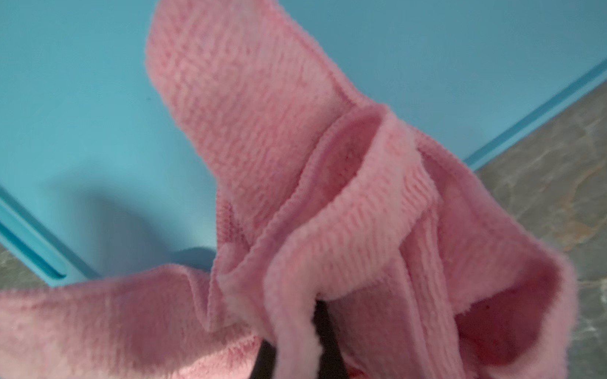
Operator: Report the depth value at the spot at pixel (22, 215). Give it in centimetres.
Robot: 9.3 cm.
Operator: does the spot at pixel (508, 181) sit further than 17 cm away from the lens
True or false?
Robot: False.
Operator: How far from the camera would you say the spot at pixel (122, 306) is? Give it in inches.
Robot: 3.4 in.
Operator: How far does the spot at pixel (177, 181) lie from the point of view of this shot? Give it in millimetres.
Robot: 89 mm.
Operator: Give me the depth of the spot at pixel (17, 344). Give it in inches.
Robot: 3.0 in.
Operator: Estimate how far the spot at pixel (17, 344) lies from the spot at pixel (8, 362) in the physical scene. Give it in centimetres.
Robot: 0.7 cm.
